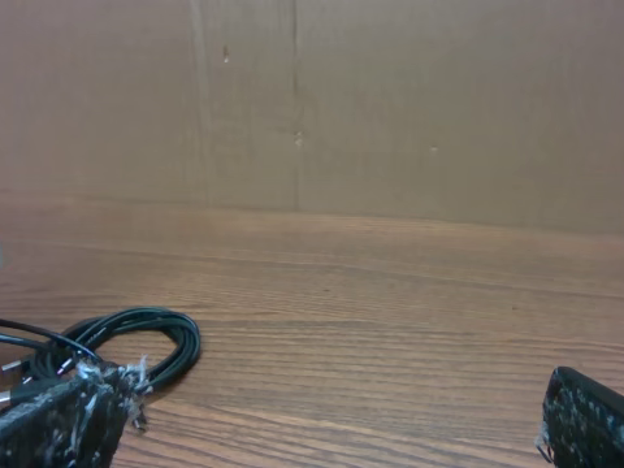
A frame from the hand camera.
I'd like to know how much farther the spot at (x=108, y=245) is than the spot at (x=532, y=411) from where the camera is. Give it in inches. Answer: 10.6 inches
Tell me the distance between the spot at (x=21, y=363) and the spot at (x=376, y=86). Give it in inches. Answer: 19.1 inches
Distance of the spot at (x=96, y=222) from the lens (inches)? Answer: 25.1 inches
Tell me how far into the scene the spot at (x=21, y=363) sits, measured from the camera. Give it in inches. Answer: 14.0 inches
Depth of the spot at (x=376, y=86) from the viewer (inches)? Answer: 21.9 inches
